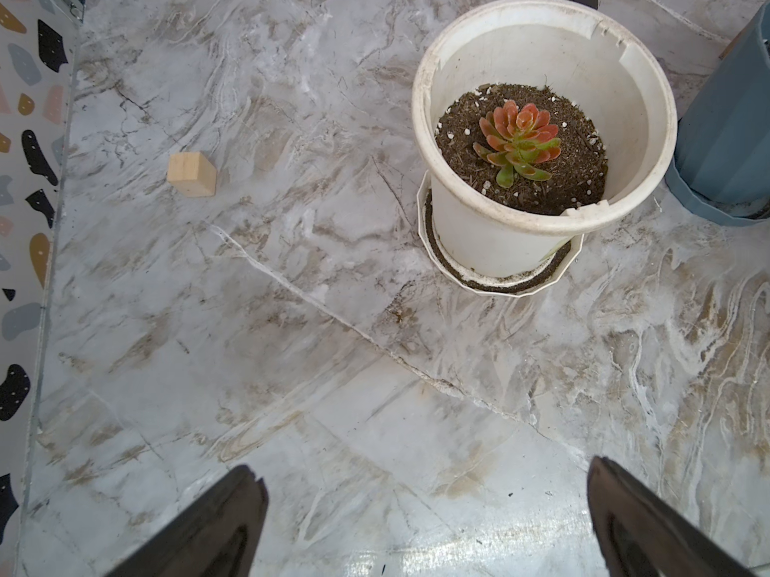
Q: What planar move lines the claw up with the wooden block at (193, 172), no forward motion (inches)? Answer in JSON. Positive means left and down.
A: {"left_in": 8.9, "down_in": -1.5}
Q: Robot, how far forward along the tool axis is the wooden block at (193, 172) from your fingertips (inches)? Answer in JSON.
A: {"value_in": 10.9}
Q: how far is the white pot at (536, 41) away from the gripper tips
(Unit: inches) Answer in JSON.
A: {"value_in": 10.9}
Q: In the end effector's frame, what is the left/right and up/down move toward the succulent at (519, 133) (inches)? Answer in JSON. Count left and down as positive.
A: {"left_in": -2.7, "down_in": -2.9}
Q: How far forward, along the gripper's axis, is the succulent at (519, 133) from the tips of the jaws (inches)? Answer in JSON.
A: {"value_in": 7.9}
